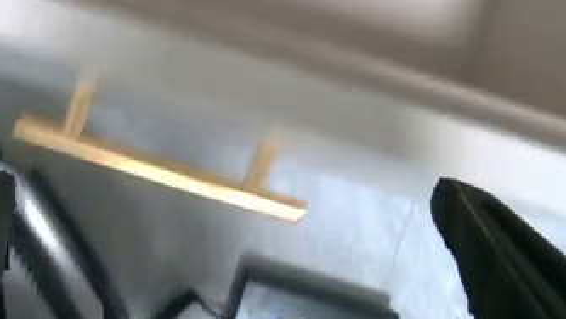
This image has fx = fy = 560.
What's the depth of the point at <206, 141> in this frame (centimetres)? Answer in JSON. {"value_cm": 35.9}
Give me the range from the camera to the point at <529, 21>. I need it in centimetres. Answer in JSON. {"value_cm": 31.3}
From this vantage point, how far off is the point at <153, 124> (centimetres)? Answer in JSON. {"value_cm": 35.7}
Give the depth of the point at <427, 48> relative to the camera. I need it in centimetres. Answer in JSON. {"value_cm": 35.9}
Q: distance between the point at <153, 124> and the point at <427, 48> (centimetres)? Answer in JSON. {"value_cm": 17.4}
